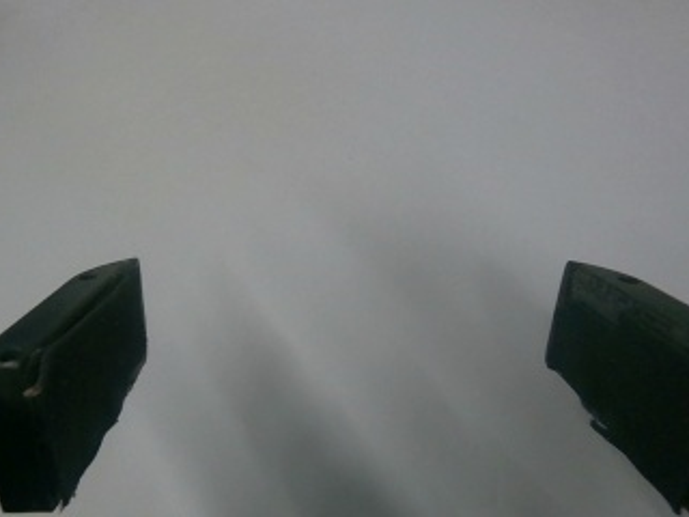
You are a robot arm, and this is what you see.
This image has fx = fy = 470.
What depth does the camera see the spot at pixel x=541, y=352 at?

140 mm

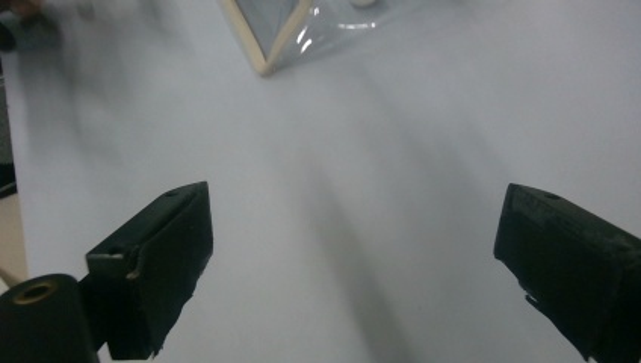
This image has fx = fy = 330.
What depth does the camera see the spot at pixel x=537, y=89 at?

229 mm

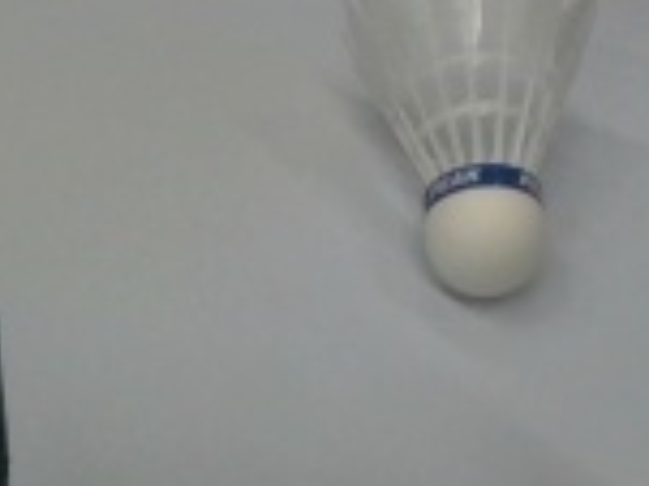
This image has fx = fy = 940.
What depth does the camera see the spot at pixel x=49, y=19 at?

288 mm

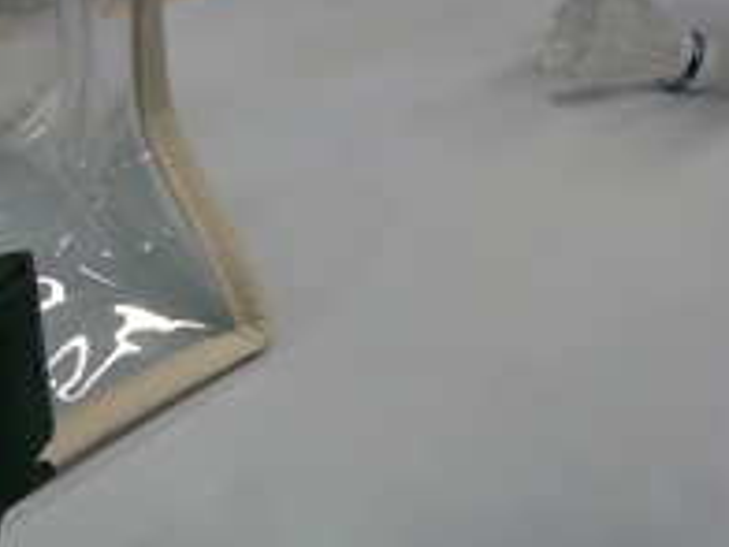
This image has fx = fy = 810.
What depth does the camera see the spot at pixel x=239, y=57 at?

421 mm

